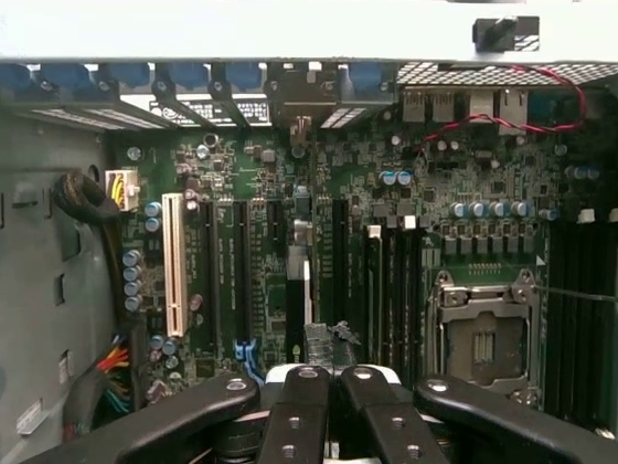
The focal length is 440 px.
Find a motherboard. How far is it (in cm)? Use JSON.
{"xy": [409, 242], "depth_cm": 27.4}
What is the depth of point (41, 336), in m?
0.19
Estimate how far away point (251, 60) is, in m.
0.12
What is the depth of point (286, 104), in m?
0.16
